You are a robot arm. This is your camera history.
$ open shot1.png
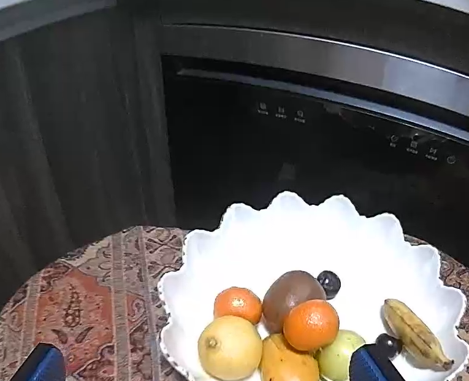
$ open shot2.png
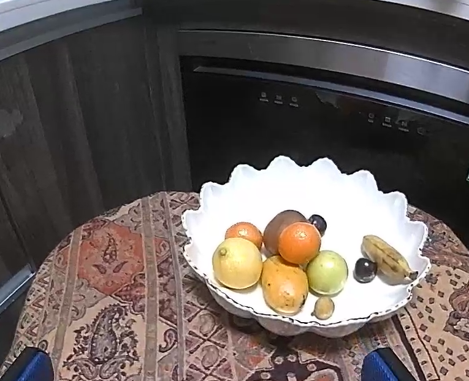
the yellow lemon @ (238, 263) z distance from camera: 38 centimeters
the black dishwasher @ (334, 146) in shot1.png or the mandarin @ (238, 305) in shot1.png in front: the mandarin
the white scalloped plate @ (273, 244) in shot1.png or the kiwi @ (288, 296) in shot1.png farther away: the white scalloped plate
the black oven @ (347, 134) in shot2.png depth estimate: 62 centimeters
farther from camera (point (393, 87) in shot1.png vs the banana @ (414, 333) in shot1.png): point (393, 87) in shot1.png
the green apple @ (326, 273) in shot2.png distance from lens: 39 centimeters
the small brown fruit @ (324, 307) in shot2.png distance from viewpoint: 38 centimeters
